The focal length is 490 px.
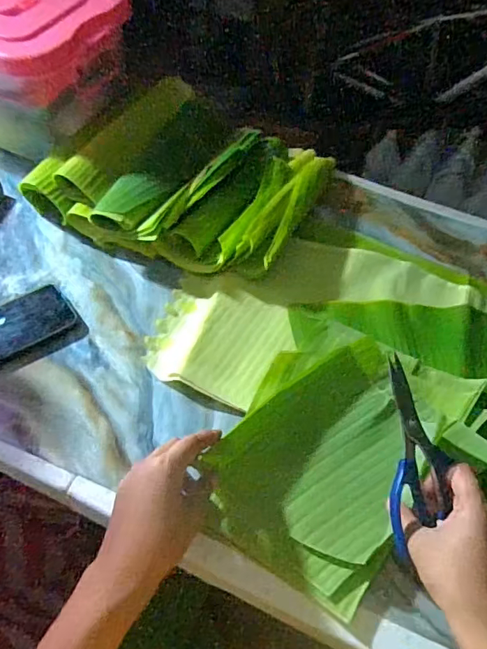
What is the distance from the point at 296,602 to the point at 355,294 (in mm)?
364

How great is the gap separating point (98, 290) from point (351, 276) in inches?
12.91

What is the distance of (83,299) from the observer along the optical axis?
1.984 feet

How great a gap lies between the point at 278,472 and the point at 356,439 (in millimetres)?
88

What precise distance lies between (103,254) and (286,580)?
0.45 meters

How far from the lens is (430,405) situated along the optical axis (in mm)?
524

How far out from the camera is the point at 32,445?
0.49 metres

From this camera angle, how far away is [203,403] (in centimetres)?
53.3

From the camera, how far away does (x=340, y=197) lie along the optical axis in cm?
71.7

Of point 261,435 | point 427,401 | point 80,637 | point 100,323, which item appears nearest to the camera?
point 80,637

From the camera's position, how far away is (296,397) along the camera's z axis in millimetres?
512

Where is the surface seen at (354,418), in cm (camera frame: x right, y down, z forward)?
(11.4, 9.6, 50.5)

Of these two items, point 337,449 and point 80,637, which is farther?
point 337,449

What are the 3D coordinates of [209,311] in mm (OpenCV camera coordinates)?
(-40, -15, 583)

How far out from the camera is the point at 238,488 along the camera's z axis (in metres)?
0.46

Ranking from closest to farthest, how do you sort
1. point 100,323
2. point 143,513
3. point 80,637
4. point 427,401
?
1. point 80,637
2. point 143,513
3. point 427,401
4. point 100,323

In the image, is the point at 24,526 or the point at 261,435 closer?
the point at 261,435

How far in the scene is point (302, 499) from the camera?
457 mm

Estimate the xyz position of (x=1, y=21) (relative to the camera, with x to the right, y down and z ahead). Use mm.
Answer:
(-309, -387, 629)

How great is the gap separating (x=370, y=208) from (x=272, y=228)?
0.637 ft

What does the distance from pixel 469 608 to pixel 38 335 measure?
48.5cm

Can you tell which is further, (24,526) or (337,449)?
(24,526)

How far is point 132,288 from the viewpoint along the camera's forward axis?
62.1 cm
